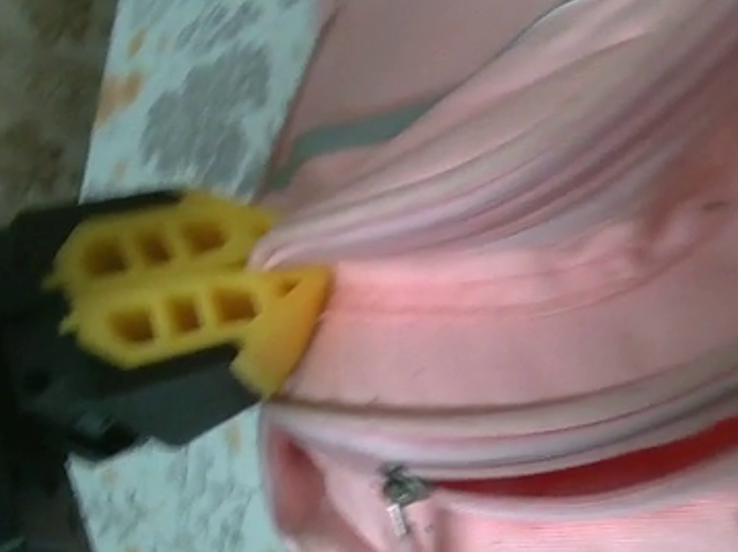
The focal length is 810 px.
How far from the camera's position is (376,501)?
0.648ft

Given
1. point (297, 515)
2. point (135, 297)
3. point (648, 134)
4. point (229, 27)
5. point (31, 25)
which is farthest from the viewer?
point (31, 25)

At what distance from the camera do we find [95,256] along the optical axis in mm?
201

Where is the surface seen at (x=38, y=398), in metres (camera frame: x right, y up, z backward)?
(-0.072, -0.027, -0.185)

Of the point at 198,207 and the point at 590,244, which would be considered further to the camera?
the point at 198,207

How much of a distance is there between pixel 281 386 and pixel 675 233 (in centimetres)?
12.0

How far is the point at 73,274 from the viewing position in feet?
0.64

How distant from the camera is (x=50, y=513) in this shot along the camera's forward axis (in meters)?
0.18

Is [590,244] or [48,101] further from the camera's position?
[48,101]

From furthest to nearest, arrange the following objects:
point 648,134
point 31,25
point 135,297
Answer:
point 31,25 > point 135,297 > point 648,134

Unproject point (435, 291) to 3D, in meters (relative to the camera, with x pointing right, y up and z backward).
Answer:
(0.014, -0.003, -0.170)

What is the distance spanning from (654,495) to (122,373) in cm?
11.9

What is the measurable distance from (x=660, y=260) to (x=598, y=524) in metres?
0.05

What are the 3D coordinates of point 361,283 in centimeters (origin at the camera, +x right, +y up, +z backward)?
(-0.1, -0.2, -19.4)

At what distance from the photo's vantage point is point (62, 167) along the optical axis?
30.83 inches

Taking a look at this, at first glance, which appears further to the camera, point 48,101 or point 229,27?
point 48,101

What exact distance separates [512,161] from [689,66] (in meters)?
0.03

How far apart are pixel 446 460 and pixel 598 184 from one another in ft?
0.21

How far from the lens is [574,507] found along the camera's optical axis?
14.0 cm

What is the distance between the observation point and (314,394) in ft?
0.67

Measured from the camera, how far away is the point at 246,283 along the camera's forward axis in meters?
0.20

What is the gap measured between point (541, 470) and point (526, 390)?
0.052 feet

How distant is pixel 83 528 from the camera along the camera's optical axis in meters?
0.20
